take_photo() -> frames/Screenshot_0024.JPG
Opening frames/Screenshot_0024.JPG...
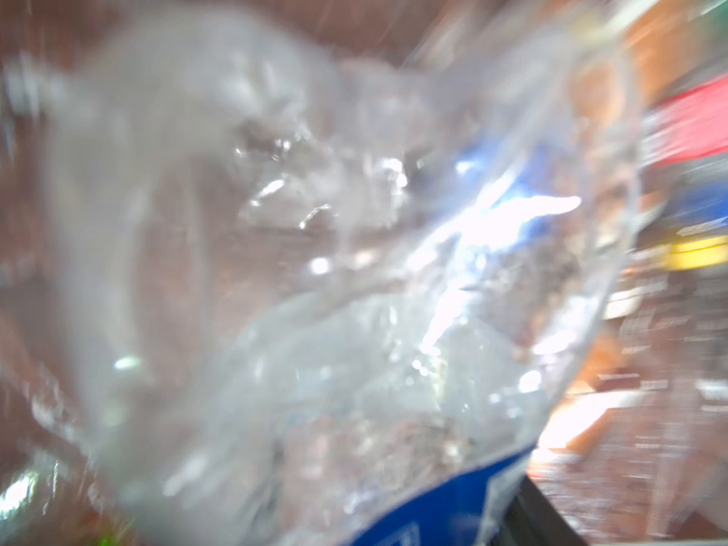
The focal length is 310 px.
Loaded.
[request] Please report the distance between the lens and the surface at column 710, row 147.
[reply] 144 mm or so.
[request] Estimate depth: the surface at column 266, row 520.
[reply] Maybe 79 mm.
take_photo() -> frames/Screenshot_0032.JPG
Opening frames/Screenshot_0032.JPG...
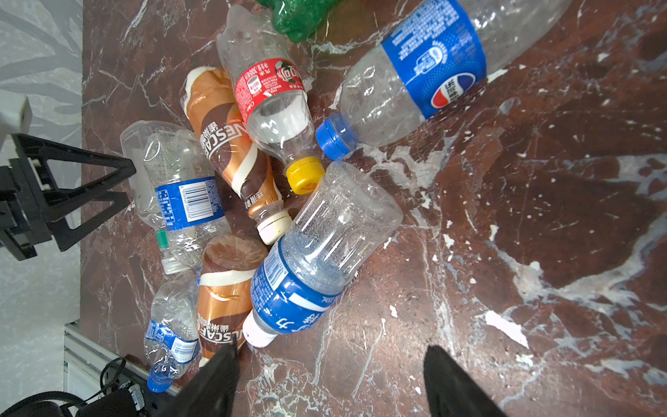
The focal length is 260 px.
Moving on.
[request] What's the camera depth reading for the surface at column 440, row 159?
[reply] Around 192 mm.
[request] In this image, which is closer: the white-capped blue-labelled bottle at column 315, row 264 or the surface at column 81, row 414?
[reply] That's the white-capped blue-labelled bottle at column 315, row 264.
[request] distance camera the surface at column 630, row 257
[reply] Around 146 mm.
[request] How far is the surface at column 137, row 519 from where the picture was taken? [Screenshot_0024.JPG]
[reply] 184 mm from the camera.
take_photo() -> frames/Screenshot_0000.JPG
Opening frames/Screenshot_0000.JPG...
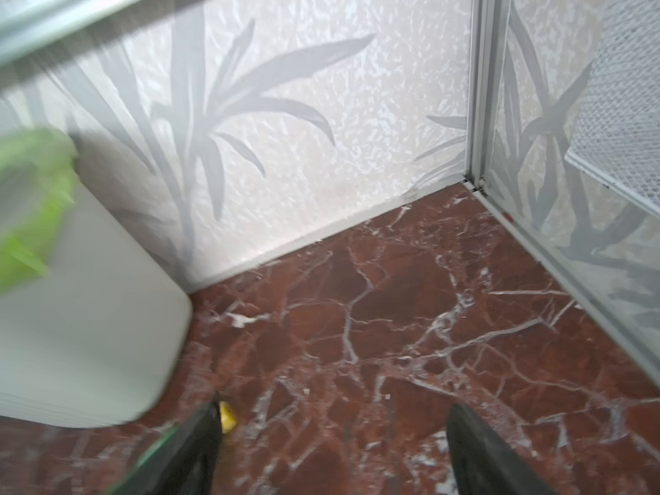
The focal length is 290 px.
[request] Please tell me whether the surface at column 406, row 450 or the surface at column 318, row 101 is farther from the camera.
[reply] I think the surface at column 318, row 101.
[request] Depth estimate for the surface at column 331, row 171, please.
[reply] The camera is 506 mm from the surface at column 331, row 171.
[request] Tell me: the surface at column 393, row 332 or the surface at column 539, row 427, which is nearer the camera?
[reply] The surface at column 539, row 427, it seems.
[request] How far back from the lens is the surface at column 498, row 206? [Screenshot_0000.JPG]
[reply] Its depth is about 457 mm.
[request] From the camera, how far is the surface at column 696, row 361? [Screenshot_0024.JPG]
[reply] About 243 mm from the camera.
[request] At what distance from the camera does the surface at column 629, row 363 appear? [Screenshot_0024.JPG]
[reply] Roughly 230 mm.
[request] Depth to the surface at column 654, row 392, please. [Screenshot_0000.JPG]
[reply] About 268 mm.
